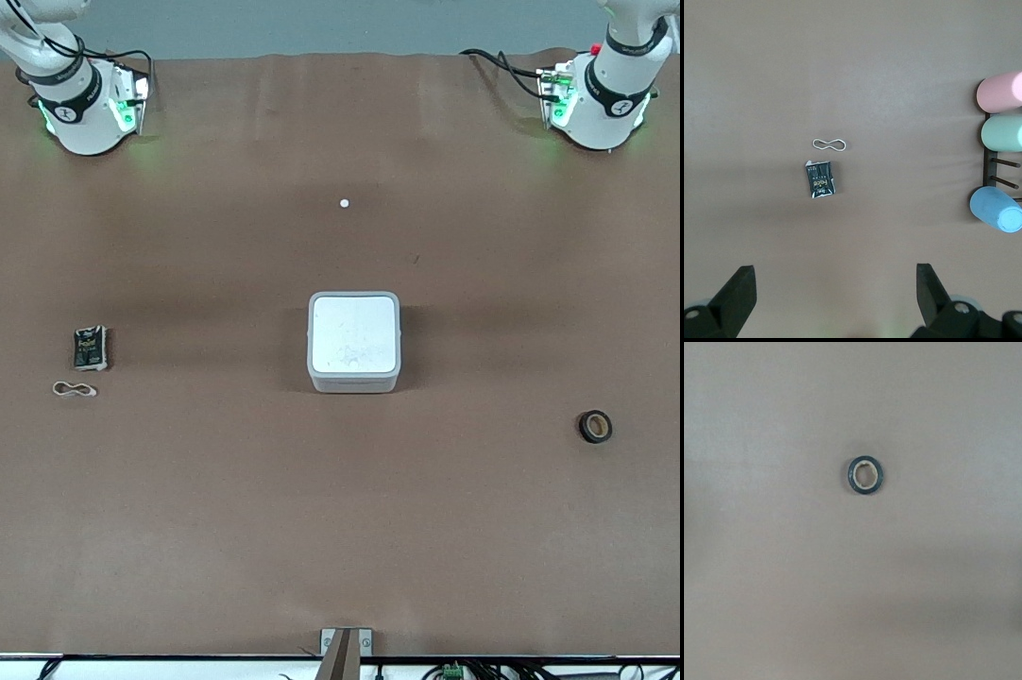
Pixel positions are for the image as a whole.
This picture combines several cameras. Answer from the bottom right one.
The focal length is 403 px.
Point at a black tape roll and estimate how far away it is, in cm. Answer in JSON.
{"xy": [867, 476], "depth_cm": 59.7}
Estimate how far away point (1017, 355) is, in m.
0.566
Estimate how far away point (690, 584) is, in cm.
62.6
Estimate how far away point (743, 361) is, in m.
0.573
